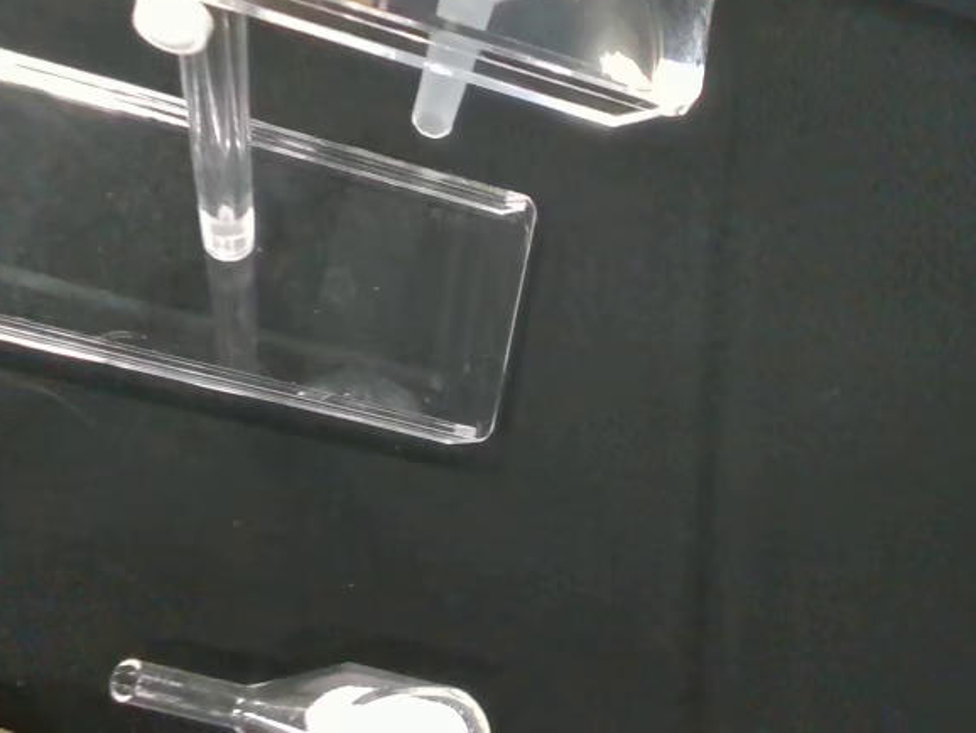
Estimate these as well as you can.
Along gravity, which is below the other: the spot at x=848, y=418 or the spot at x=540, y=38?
the spot at x=848, y=418
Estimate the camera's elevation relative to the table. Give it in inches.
12.8 inches
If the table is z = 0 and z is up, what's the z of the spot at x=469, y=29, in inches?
7.3 inches
